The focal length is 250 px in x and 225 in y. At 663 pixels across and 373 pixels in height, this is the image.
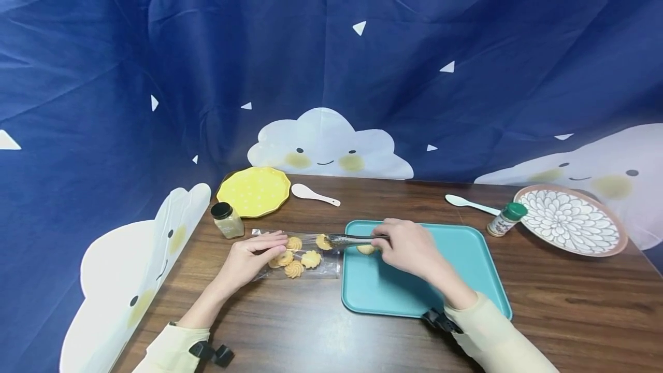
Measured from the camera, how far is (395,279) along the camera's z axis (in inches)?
19.69

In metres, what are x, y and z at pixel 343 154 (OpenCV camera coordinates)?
(0.048, -0.094, 0.654)

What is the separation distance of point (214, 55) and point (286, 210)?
1.359 feet

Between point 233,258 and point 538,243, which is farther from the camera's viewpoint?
point 538,243

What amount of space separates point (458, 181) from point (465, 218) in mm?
141

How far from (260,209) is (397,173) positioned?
1.281 ft

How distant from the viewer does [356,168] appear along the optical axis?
0.69 m

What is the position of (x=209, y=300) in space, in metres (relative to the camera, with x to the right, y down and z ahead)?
(-0.203, 0.223, 0.434)

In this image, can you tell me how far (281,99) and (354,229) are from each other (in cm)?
36.6

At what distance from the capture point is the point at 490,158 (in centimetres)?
56.4

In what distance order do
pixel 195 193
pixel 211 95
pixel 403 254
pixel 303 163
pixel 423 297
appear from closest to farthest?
pixel 403 254, pixel 423 297, pixel 211 95, pixel 195 193, pixel 303 163

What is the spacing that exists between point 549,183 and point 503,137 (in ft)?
0.85

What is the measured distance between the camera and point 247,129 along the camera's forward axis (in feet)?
2.05

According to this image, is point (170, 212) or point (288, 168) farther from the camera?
point (288, 168)

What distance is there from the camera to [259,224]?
2.094 feet

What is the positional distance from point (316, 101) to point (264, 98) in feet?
0.37

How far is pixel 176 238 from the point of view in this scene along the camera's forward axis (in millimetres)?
550

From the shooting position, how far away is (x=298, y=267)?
21.14 inches

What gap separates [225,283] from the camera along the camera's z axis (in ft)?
1.48

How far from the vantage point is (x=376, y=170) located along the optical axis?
691 millimetres

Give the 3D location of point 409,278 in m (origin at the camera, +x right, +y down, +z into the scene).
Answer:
(0.168, 0.207, 0.498)

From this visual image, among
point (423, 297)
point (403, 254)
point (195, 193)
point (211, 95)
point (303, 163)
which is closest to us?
point (403, 254)
